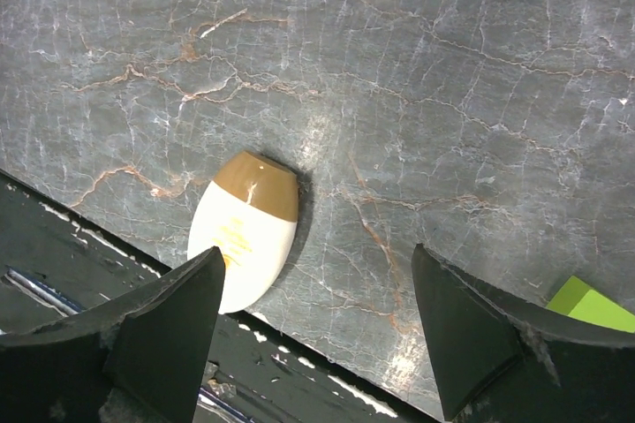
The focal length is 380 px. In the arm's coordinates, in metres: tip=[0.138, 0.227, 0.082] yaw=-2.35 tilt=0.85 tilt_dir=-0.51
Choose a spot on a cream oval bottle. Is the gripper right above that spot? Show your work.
Cream oval bottle: pixel (246, 211)
Where the gripper would land: (354, 232)
Gap right in the picture ≈ -0.055 m
Gap up in the picture ≈ 0.013 m
Picture right, in the arm's axes = (cos(yaw), sin(yaw)) = (cos(-2.35), sin(-2.35)) = (-0.703, -0.711)
Picture up, in the arm's axes = (-sin(yaw), cos(yaw)) = (0.711, -0.703)
Move = gap right × picture right + gap up × picture up = -0.055 × (-0.703, -0.711) + 0.013 × (0.711, -0.703) = (0.048, 0.030) m
Goal = tip + move = (0.138, 0.227) + (0.048, 0.030) = (0.186, 0.257) m
Length of the move = √(0.048² + 0.030²) = 0.057 m
Lined up (within 0.02 m)? 0.057 ≥ 0.02, so no
